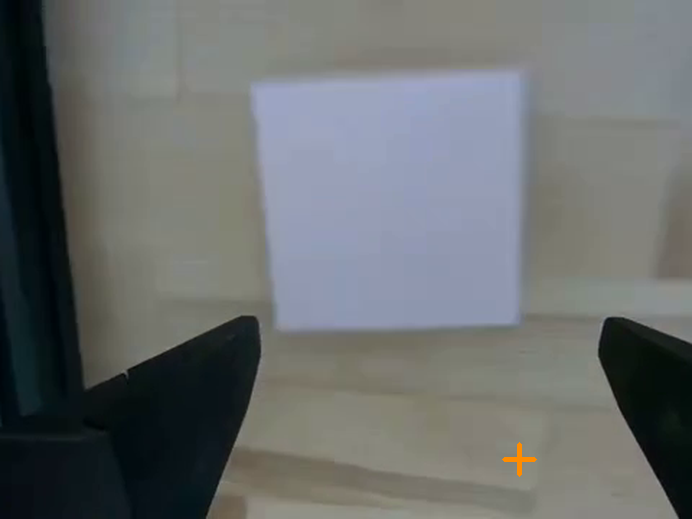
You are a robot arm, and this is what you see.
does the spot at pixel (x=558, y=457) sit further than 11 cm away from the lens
yes
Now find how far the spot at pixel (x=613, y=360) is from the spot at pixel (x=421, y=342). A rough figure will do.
Looks like 7 cm.
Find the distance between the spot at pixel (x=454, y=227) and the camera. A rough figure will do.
It's 15 cm away.
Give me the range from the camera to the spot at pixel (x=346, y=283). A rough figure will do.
16 cm or so.
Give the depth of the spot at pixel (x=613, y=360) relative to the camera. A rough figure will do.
10 cm.
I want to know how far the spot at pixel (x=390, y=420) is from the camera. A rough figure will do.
Around 17 cm.
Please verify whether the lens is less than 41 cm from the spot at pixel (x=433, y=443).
yes
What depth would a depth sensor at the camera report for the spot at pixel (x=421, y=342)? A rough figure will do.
It's roughly 16 cm from the lens.
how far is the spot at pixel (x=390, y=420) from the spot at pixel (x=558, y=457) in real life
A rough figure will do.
~6 cm
